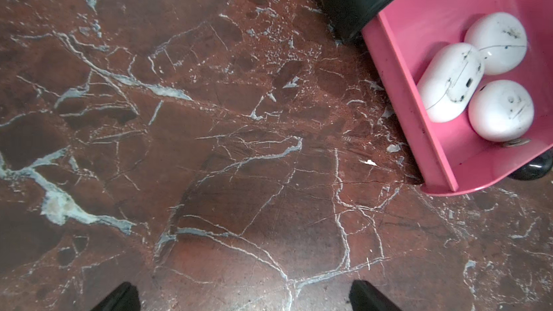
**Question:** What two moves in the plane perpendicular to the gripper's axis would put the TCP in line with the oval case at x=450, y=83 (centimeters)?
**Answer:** Right 16.1 centimeters, up 6.2 centimeters.

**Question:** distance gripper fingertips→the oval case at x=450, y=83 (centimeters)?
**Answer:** Roughly 21.0 centimeters.

